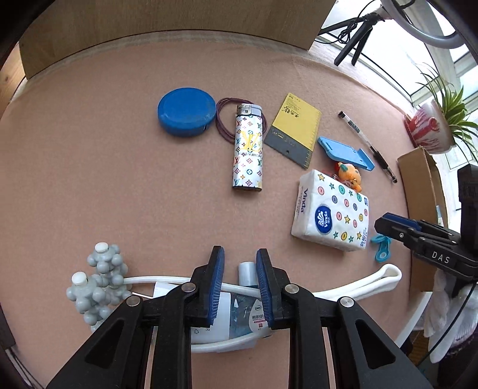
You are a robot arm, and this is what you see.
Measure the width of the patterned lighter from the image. 22 mm.
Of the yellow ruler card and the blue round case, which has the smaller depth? The blue round case.
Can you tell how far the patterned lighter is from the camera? 138 mm.
